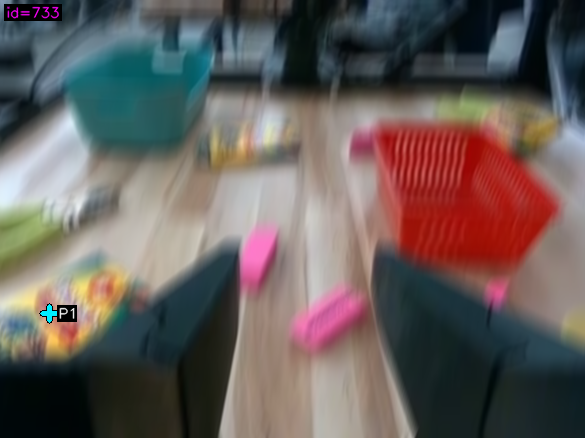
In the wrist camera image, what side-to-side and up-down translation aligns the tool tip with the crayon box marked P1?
15.4 centimetres to the left, then 11.4 centimetres down

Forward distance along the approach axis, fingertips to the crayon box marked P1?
around 14.6 centimetres

